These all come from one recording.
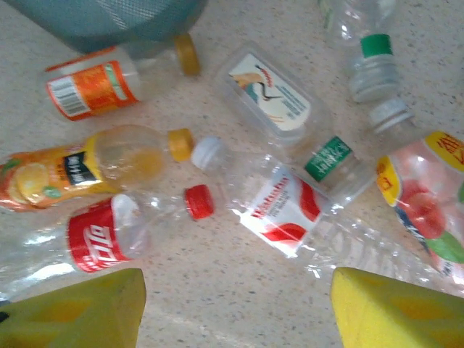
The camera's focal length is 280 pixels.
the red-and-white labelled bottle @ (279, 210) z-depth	21.5 centimeters
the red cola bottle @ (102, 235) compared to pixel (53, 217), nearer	the red cola bottle @ (102, 235)
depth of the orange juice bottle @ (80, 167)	25.5 centimeters
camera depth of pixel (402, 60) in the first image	27.8 centimeters
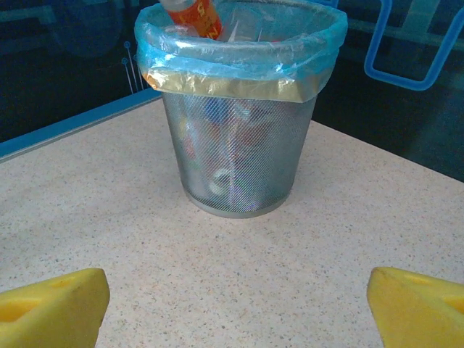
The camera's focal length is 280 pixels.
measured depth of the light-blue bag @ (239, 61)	27.6 centimeters
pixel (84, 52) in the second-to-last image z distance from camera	32.0 centimeters
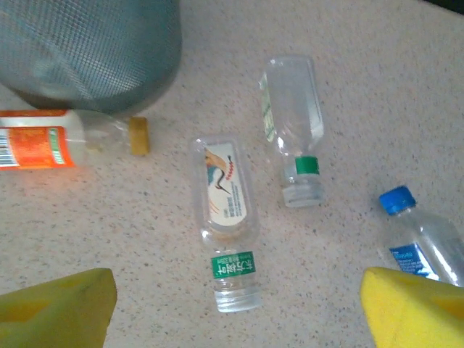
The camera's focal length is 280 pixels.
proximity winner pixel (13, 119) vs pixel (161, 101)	pixel (13, 119)
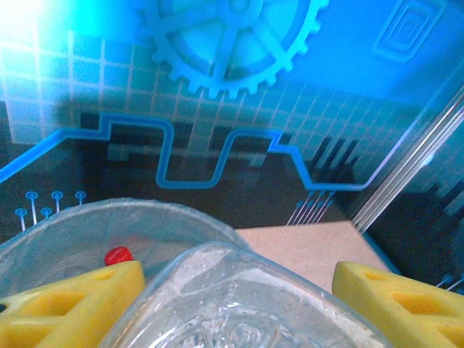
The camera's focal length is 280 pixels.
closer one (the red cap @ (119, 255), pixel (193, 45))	the red cap @ (119, 255)
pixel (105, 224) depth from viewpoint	31.1 centimeters
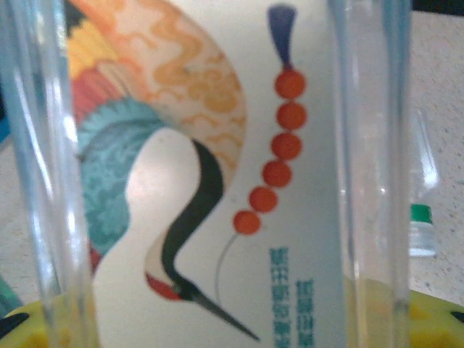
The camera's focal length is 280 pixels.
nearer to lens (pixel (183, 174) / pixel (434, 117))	pixel (183, 174)
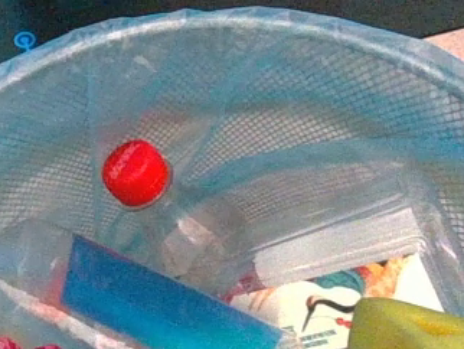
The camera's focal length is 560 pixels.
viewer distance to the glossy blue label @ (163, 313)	19.1 centimeters
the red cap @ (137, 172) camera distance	26.0 centimeters
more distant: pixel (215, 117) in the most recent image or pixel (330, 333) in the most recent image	pixel (215, 117) in the most recent image
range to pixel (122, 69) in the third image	26.1 centimeters
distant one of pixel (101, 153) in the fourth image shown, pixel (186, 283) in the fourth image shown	pixel (101, 153) in the fourth image shown
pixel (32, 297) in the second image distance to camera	7.1 centimeters
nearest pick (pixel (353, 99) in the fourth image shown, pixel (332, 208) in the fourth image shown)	pixel (353, 99) in the fourth image shown
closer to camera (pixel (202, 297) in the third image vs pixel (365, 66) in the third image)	pixel (202, 297) in the third image
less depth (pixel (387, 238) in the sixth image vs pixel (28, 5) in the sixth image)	pixel (387, 238) in the sixth image
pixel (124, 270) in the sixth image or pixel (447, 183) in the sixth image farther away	pixel (447, 183) in the sixth image
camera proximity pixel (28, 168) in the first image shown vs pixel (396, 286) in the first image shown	pixel (396, 286) in the first image shown
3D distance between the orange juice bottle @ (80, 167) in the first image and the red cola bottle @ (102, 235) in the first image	6.6 centimeters
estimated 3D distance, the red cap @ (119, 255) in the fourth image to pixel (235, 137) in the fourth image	30.3 centimeters
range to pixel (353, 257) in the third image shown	30.6 centimeters
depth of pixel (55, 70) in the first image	27.5 centimeters
